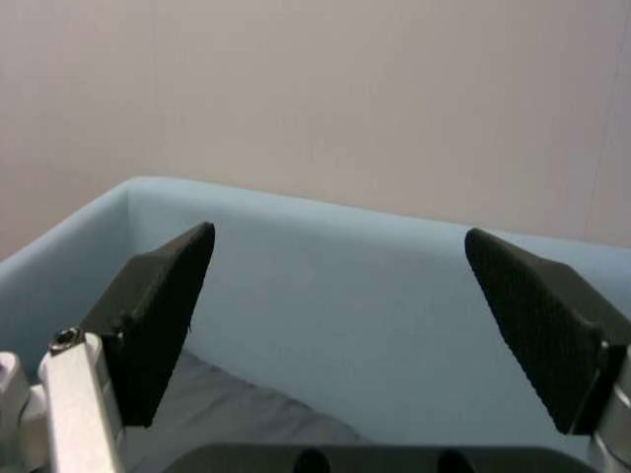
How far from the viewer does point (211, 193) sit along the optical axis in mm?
856

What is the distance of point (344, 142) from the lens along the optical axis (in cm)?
75.6

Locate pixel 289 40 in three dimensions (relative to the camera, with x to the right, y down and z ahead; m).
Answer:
(-0.059, -0.360, 0.772)

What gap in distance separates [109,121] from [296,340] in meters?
0.869

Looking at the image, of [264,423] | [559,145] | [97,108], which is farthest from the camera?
[97,108]

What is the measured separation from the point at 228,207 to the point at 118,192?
0.378 m

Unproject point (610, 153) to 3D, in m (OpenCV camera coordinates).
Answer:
(0.520, -0.112, 0.554)

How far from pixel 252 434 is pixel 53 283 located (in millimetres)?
587

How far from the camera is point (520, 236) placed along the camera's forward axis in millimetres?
615

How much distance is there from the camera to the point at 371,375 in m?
0.730

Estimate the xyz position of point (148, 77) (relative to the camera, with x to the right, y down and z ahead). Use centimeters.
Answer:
(-50.8, -37.1, 97.3)

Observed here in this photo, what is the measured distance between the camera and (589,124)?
562mm

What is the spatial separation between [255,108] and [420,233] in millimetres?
483

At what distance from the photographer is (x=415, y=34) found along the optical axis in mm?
664

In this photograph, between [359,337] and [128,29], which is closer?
[359,337]

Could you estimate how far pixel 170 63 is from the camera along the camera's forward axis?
92.7 cm

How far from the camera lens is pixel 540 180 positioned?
0.603 meters

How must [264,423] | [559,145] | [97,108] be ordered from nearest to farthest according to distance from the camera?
1. [559,145]
2. [264,423]
3. [97,108]

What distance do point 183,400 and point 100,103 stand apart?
2.695 ft

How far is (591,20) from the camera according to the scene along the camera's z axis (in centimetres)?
55.0

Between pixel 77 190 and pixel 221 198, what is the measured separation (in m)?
0.779

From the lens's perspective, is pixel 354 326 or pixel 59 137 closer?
pixel 354 326

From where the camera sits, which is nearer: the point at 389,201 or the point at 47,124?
the point at 389,201
